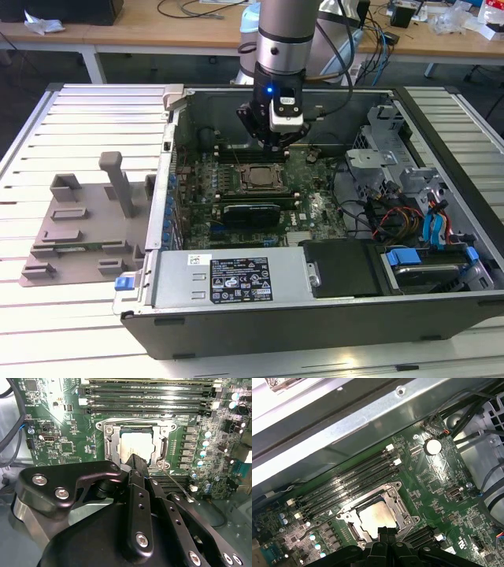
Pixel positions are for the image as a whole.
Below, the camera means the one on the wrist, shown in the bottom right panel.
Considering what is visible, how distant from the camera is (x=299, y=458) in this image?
6.9 centimetres

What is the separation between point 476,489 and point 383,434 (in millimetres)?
154

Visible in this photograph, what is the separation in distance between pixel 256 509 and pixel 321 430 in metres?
0.218

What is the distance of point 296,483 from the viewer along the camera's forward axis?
21.1 cm

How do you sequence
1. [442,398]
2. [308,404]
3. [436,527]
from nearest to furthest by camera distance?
[308,404], [442,398], [436,527]

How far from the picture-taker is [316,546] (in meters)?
0.217

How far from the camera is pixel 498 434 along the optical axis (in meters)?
0.215

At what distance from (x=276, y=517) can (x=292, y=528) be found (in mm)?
28

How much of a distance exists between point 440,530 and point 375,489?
113 mm

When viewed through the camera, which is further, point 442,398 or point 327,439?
point 442,398

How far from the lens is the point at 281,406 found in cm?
23.5

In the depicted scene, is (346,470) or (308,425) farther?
(346,470)

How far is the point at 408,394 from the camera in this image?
6.7 cm

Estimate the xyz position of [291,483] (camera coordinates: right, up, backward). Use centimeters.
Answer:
(-10.6, -1.1, -18.8)

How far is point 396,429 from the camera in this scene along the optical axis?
19.7 cm

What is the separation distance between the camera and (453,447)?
0.714ft

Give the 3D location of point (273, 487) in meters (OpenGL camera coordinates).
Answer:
(-0.105, -0.013, -0.155)
